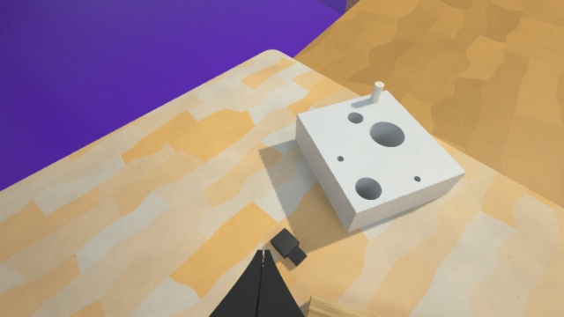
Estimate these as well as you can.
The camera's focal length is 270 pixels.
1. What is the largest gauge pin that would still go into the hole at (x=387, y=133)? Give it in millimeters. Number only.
34
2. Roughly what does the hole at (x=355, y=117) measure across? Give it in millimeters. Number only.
17
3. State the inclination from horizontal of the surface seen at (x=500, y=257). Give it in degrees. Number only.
0
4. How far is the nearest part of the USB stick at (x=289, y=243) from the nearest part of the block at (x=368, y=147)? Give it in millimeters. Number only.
44
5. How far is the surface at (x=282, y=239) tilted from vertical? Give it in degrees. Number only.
89
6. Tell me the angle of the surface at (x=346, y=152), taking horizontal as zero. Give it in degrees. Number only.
1
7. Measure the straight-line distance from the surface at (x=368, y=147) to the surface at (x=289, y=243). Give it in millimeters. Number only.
116
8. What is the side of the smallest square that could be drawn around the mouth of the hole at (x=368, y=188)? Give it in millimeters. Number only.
22
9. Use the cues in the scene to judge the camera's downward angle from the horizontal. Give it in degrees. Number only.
52
